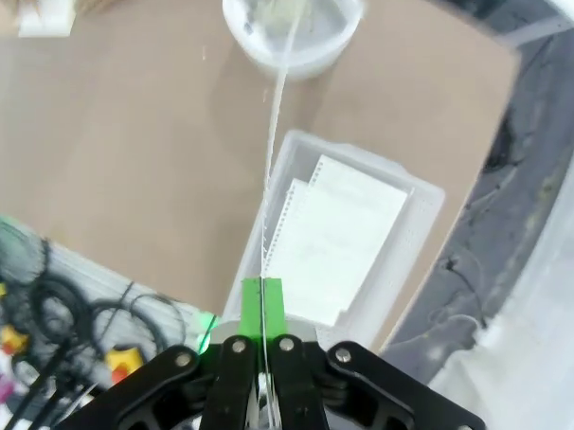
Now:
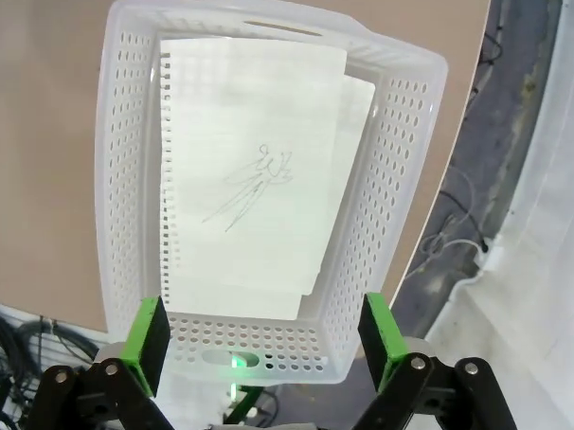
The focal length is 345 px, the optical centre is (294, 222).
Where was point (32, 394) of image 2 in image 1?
[83, 359]
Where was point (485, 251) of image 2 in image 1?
[483, 328]
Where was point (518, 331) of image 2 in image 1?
[500, 401]
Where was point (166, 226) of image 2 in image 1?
[271, 251]
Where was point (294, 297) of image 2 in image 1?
[335, 311]
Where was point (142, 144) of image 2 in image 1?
[272, 201]
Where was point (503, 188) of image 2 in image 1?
[509, 276]
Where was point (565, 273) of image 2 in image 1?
[549, 354]
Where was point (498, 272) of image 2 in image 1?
[493, 348]
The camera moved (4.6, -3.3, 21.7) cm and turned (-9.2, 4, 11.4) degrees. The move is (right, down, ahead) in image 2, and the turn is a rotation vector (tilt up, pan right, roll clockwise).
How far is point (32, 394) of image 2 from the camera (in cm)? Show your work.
Same point in image 1: (83, 359)
Lens distortion: too large to triangulate
Depth: about 52.9 cm
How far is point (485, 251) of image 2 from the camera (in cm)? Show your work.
Same point in image 1: (483, 328)
Lens distortion: too large to triangulate
Depth: about 137.5 cm
